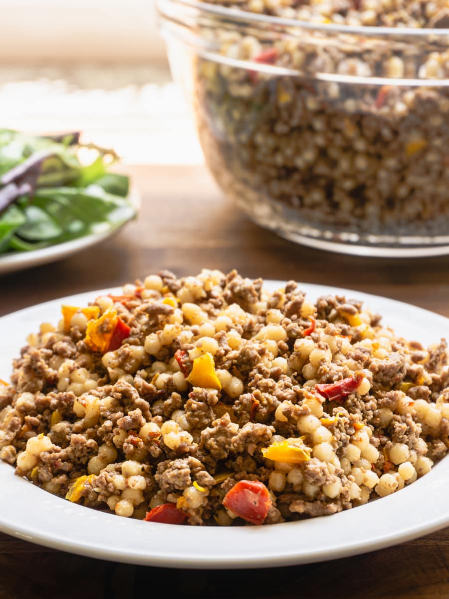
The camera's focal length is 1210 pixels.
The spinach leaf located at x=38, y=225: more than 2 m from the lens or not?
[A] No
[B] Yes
[A]
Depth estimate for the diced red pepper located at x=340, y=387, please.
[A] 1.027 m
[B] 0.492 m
[B]
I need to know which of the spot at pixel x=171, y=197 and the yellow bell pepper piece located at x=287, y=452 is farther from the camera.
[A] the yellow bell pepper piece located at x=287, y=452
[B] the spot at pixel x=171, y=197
[B]
